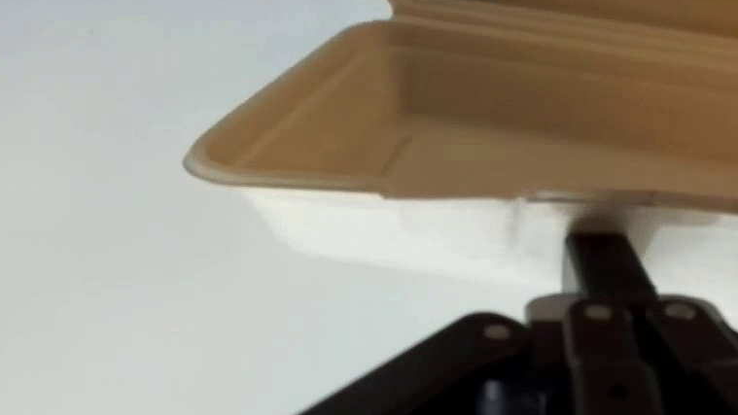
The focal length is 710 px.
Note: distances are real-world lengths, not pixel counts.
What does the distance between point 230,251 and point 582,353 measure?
263mm

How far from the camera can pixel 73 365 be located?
1.223 feet

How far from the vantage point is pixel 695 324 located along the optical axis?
0.391 feet

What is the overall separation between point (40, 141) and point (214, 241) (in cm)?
10.3

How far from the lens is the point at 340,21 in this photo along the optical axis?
0.34 metres

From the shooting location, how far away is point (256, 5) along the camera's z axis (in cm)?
35.4

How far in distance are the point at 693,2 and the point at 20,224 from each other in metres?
0.34

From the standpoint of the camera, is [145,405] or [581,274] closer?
[581,274]

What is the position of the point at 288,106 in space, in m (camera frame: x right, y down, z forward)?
(-0.023, -0.029, 0.213)

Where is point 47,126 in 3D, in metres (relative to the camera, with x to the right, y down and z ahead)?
(-0.157, -0.040, 0.379)

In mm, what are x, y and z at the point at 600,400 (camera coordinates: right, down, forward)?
(31, 26, 92)

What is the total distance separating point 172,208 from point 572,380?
0.954 feet

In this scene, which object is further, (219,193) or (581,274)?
(219,193)

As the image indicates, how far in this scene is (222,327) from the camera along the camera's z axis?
1.162 feet

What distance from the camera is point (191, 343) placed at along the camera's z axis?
358mm

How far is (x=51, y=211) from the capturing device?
377mm

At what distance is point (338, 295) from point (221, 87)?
0.12m

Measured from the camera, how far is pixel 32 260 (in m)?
0.38

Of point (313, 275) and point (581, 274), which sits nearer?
point (581, 274)

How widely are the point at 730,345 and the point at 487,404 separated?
42 millimetres

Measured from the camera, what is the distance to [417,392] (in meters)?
0.10
